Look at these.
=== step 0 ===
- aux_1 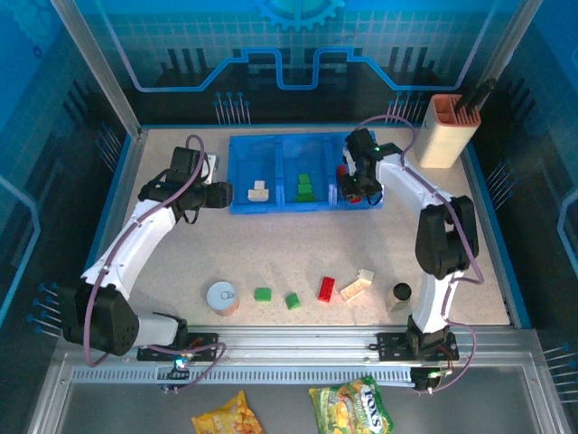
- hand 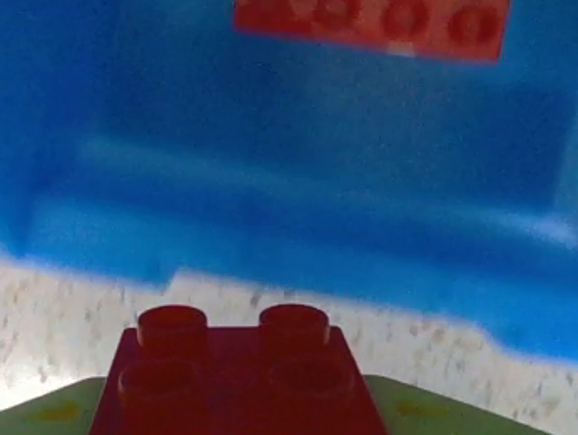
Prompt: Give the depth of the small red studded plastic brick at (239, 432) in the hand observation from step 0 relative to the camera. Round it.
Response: 0.07m

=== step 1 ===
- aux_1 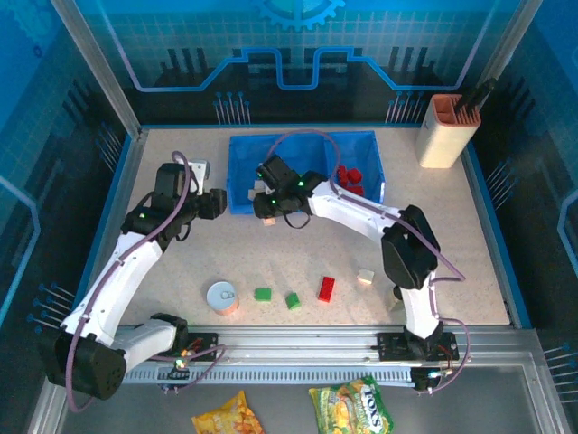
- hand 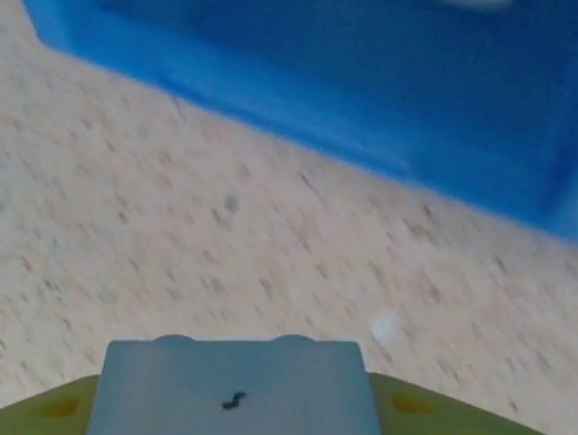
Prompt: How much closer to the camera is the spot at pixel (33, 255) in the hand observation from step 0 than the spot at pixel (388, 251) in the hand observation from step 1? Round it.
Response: 0.09m

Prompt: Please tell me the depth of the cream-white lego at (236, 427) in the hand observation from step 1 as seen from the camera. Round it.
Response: 0.07m

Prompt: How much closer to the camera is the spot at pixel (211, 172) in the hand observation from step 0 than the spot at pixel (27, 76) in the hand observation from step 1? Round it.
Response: 0.07m

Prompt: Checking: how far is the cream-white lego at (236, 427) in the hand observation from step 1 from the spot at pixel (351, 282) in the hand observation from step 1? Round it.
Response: 0.15m

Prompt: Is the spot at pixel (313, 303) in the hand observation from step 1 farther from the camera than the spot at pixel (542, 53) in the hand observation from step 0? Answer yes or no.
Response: yes

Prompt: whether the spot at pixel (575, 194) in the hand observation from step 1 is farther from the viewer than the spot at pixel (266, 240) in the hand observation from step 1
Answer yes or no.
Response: no

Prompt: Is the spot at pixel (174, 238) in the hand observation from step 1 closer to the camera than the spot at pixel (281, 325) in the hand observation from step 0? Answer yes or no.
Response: no

